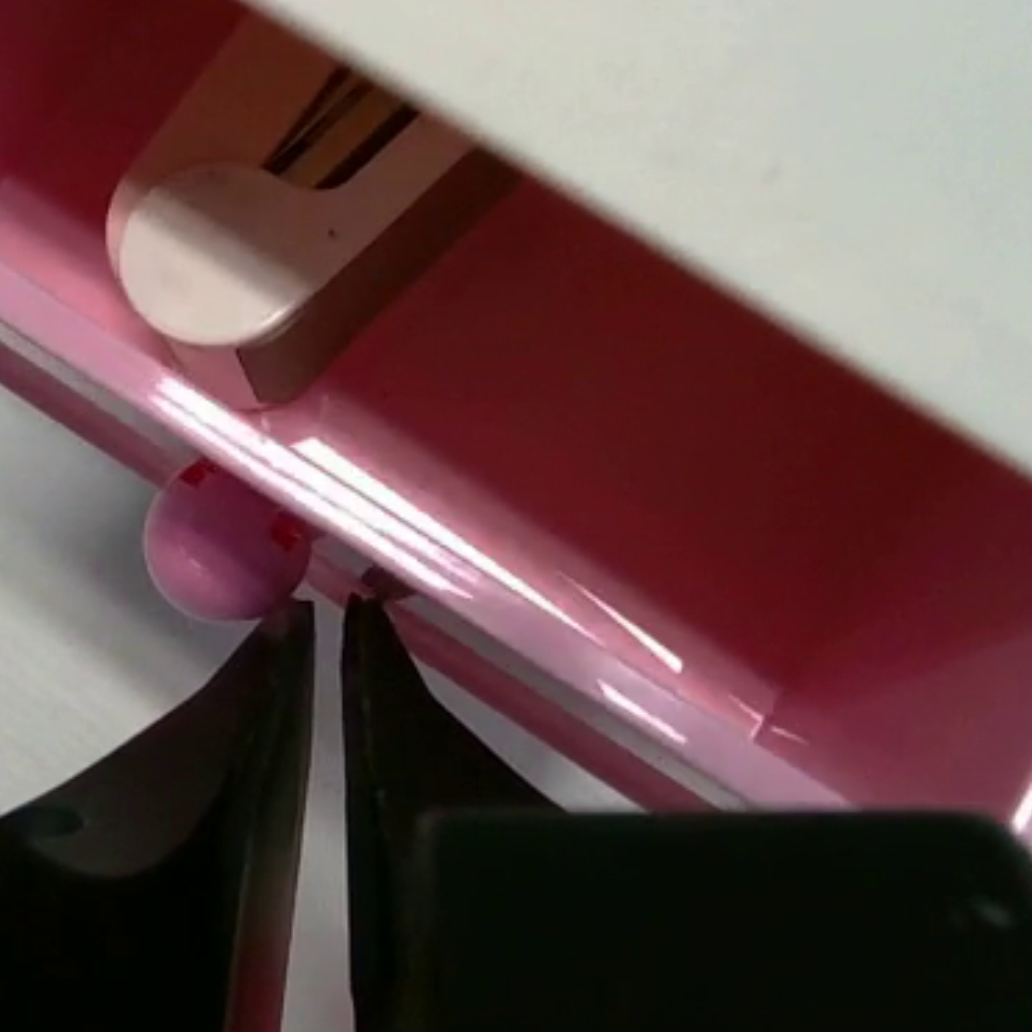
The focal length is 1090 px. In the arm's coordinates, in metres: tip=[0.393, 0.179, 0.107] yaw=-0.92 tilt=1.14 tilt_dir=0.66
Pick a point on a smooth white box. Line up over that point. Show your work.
Smooth white box: pixel (735, 45)
Going straight down, the gripper lands at: (327, 627)
Gap right in the image ≈ 0.039 m
Gap up in the image ≈ 0.041 m
Image right, in the arm's axes = (cos(yaw), sin(yaw)) = (cos(-0.92), sin(-0.92)) = (0.606, -0.796)
Image up, in the arm's axes = (-sin(yaw), cos(yaw)) = (0.796, 0.606)
Move = gap right * image right + gap up * image up = 0.039 * (0.606, -0.796) + 0.041 * (0.796, 0.606) = (0.056, -0.006) m
New position = tip + move = (0.393, 0.179) + (0.056, -0.006) = (0.449, 0.173) m
Distance to move = sqrt(0.056^2 + (-0.006)^2) = 0.056 m
Lined up already (within 0.02 m)? 0.056 >= 0.02, so no
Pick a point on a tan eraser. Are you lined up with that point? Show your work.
Tan eraser: pixel (246, 254)
Going straight down, the gripper lands at: (327, 627)
Gap right in the image ≈ -0.009 m
Gap up in the image ≈ 0.042 m
Image right, in the arm's axes = (cos(yaw), sin(yaw)) = (cos(-0.92), sin(-0.92)) = (0.606, -0.796)
Image up, in the arm's axes = (-sin(yaw), cos(yaw)) = (0.796, 0.606)
Move = gap right * image right + gap up * image up = -0.009 * (0.606, -0.796) + 0.042 * (0.796, 0.606) = (0.028, 0.033) m
New position = tip + move = (0.393, 0.179) + (0.028, 0.033) = (0.421, 0.212) m
Distance to move = sqrt(0.028^2 + 0.033^2) = 0.043 m
Lined up (within 0.02 m)? 0.043 >= 0.02, so no
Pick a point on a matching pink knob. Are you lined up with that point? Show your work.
Matching pink knob: pixel (212, 560)
Going straight down, the gripper lands at: (327, 627)
Gap right in the image ≈ -0.015 m
Gap up in the image ≈ 0.007 m
Image right, in the arm's axes = (cos(yaw), sin(yaw)) = (cos(-0.92), sin(-0.92)) = (0.606, -0.796)
Image up, in the arm's axes = (-sin(yaw), cos(yaw)) = (0.796, 0.606)
Move = gap right * image right + gap up * image up = -0.015 * (0.606, -0.796) + 0.007 * (0.796, 0.606) = (-0.004, 0.016) m
New position = tip + move = (0.393, 0.179) + (-0.004, 0.016) = (0.389, 0.195) m
Distance to move = sqrt((-0.004)^2 + 0.016^2) = 0.016 m
Lined up (within 0.02 m)? 0.016 < 0.02, so yes
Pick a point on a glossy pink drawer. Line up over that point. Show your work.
Glossy pink drawer: pixel (596, 463)
Going straight down, the gripper lands at: (327, 627)
Gap right in the image ≈ 0.039 m
Gap up in the image ≈ 0.025 m
Image right, in the arm's axes = (cos(yaw), sin(yaw)) = (cos(-0.92), sin(-0.92)) = (0.606, -0.796)
Image up, in the arm's axes = (-sin(yaw), cos(yaw)) = (0.796, 0.606)
Move = gap right * image right + gap up * image up = 0.039 * (0.606, -0.796) + 0.025 * (0.796, 0.606) = (0.044, -0.016) m
New position = tip + move = (0.393, 0.179) + (0.044, -0.016) = (0.437, 0.163) m
Distance to move = sqrt(0.044^2 + (-0.016)^2) = 0.047 m
Lined up already (within 0.02 m)? 0.047 >= 0.02, so no
